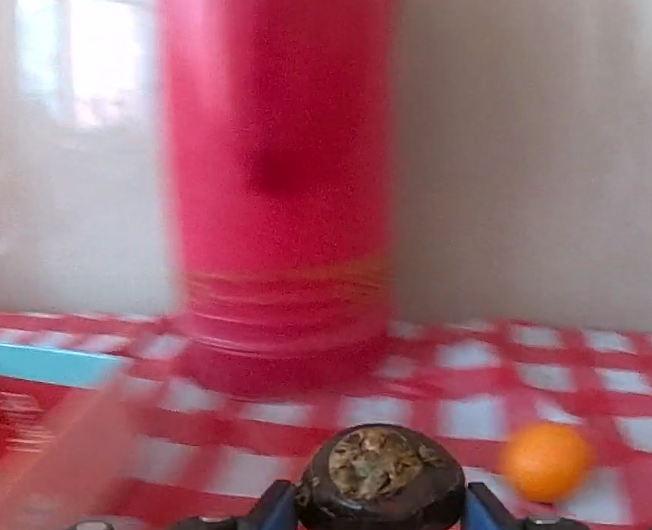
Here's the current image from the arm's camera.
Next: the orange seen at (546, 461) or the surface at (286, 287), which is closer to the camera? orange seen at (546, 461)
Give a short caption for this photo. Gripper holding a dark brown object on a table
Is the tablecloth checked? Yes, it has a checked pattern.
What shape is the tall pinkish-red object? Roughly cylindrical
